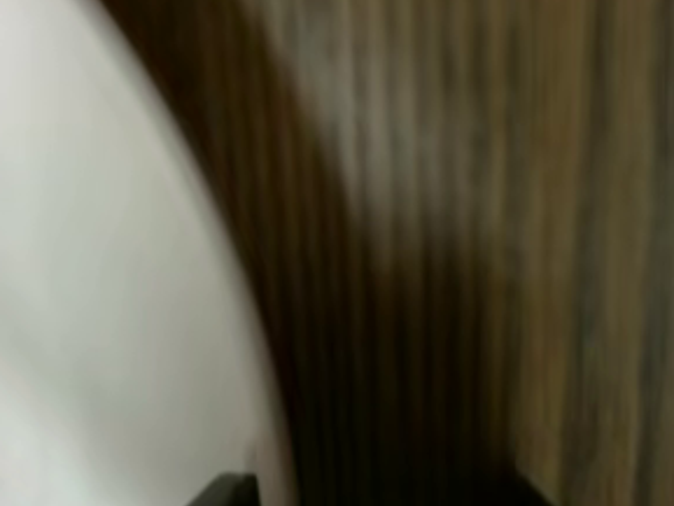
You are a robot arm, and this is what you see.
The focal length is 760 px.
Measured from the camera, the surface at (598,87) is 3.1 in away.
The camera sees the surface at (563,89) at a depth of 3.1 in.
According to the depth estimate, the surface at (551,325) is 3.4 in from the camera.
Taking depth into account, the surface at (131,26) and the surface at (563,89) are 2.0 in apart.
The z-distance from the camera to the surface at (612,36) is 3.1 in.
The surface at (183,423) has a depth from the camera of 3.9 in.
